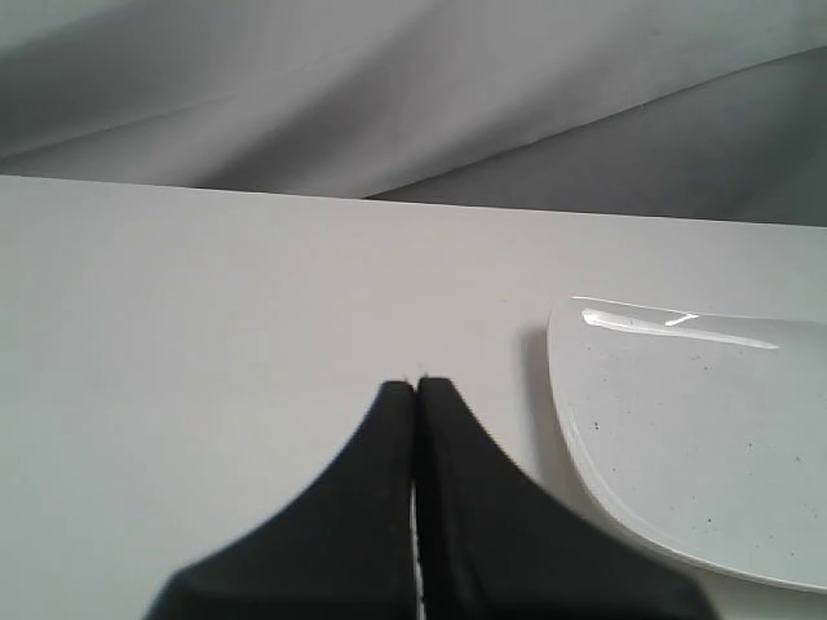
The plate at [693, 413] — how far ahead of the fingertips along the approach axis? Report lengths in mm. Number only.
256
Left/right offset of the plate with respect to the end effector? Report lengths in mm.
right by 180
